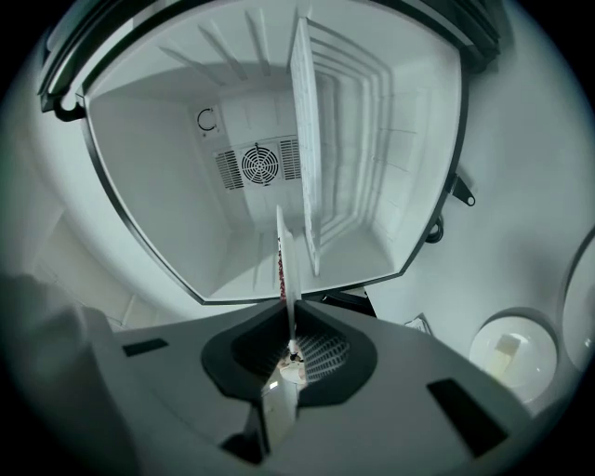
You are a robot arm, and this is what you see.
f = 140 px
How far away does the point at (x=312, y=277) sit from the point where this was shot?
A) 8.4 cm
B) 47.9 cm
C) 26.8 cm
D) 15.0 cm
C) 26.8 cm
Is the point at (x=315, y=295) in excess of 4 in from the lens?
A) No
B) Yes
B) Yes
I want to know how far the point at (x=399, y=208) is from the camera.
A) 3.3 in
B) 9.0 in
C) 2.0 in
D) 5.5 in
B) 9.0 in
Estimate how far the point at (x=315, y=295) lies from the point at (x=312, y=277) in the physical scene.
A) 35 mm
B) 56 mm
A) 35 mm
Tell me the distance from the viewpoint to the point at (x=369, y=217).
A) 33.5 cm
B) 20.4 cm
A) 33.5 cm
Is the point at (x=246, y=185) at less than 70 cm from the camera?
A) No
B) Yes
B) Yes
